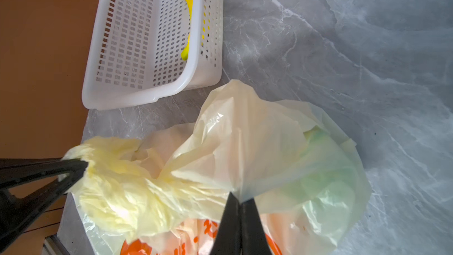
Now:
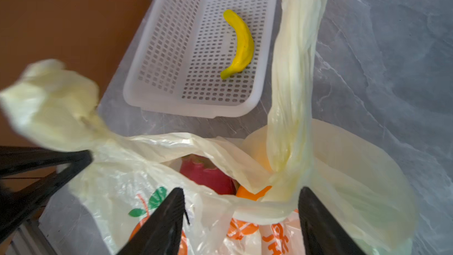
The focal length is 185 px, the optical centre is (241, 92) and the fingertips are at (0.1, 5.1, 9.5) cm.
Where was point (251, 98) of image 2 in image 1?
[188, 68]
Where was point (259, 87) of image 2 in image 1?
[194, 54]
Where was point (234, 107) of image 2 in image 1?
[173, 84]
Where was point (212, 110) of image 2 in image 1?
[153, 92]
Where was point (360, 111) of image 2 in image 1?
[331, 54]
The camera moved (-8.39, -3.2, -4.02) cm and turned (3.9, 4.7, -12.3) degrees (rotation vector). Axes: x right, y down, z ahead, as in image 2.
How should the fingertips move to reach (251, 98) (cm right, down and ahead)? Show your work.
Same point in image 1: (188, 68)
Lens distortion: small
Without the rotation = (188, 68) rotated by (-3.9, -4.7, 12.3) degrees = (177, 68)
Parallax in x = 177 - 251 = -74 px
Pixels from centre = 177 - 241 = -64 px
Depth = (focal length × move right - pixels from centre × move ahead) / parallax = (185 × (-8.39) - (-64) × (-4.02)) / (-74) = (-1552.15 - 257.28) / (-74) = -1809.43 / (-74) = 24.5 cm
Right of the camera = (x - centre x) × depth / focal length = (251 - 241) × 24.5 / 185 = 1.3 cm
Down from the camera = (y - centre y) × depth / focal length = (98 - 92) × 24.5 / 185 = 0.8 cm
From the fingertips = (right, down, depth) - fingertips = (1.3, 0.8, 24.5) - (0.1, 5.1, 9.5) = (1.2, -4.3, 15.0) cm
If I closed now, would that point be between the fingertips? no
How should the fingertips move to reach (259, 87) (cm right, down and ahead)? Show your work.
Same point in image 1: (194, 54)
Lens distortion: small
Without the rotation = (194, 54) rotated by (-3.9, -4.7, 12.3) degrees = (186, 55)
Parallax in x = 186 - 259 = -73 px
Pixels from centre = 186 - 241 = -55 px
Depth = (focal length × move right - pixels from centre × move ahead) / parallax = (185 × (-8.39) - (-55) × (-4.02)) / (-73) = (-1552.15 - 221.1) / (-73) = -1773.25 / (-73) = 24.3 cm
Right of the camera = (x - centre x) × depth / focal length = (259 - 241) × 24.3 / 185 = 2.4 cm
Down from the camera = (y - centre y) × depth / focal length = (87 - 92) × 24.3 / 185 = -0.7 cm
From the fingertips = (right, down, depth) - fingertips = (2.4, -0.7, 24.3) - (0.1, 5.1, 9.5) = (2.3, -5.8, 14.8) cm
If I closed now, would that point be between the fingertips? no
